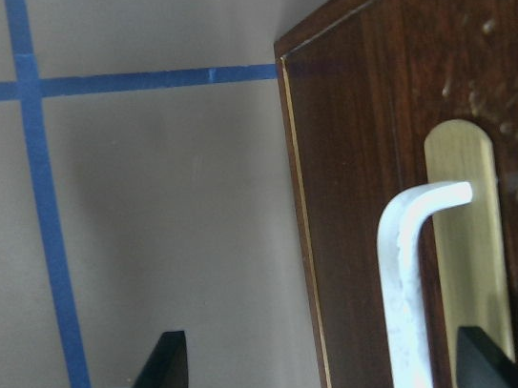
> In order to align with the smooth whitish handle near <409, 209>, should the arm translate left or right?
Right.
> The smooth whitish handle near <409, 209> — depth?
Roughly 13.6 centimeters.
